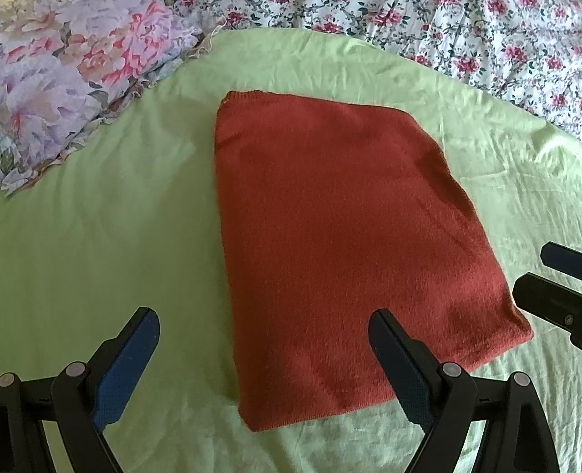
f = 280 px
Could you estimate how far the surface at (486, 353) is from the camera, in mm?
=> 160 mm
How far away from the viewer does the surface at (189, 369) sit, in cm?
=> 17.0 cm
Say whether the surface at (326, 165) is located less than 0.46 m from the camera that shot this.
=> yes
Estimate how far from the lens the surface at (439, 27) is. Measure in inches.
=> 12.6 in
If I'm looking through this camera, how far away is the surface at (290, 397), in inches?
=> 5.6 in
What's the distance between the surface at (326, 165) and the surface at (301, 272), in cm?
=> 10.9 cm
